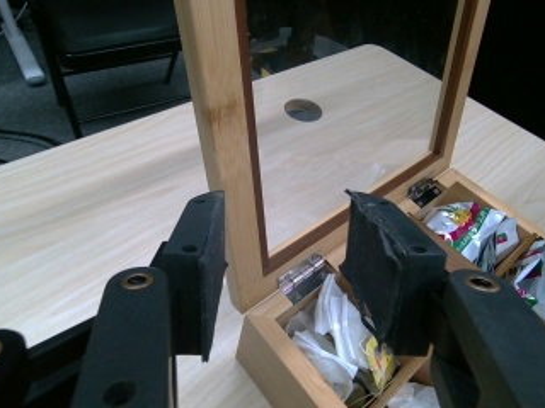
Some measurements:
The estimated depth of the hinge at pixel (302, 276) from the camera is 23.3 cm.
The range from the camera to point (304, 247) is 22.9 cm.
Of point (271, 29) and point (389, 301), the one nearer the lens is point (389, 301).
